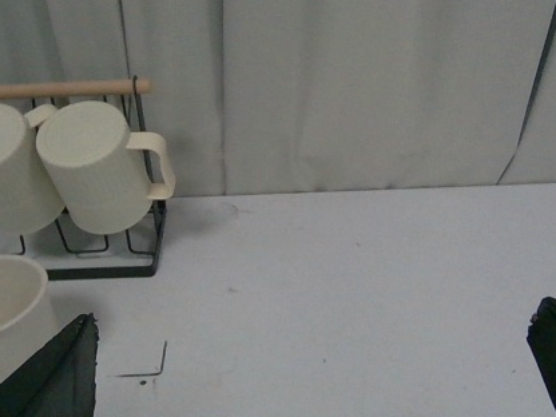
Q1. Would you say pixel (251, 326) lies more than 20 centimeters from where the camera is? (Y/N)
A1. Y

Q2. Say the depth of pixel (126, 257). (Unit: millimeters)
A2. Roughly 538 millimeters.

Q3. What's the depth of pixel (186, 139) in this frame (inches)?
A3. 22.9 inches.

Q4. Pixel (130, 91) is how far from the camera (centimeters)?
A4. Approximately 47.1 centimeters.

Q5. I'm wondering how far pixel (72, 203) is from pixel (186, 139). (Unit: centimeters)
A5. The distance is about 17.4 centimeters.

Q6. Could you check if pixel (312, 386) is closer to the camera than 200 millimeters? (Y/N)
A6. N

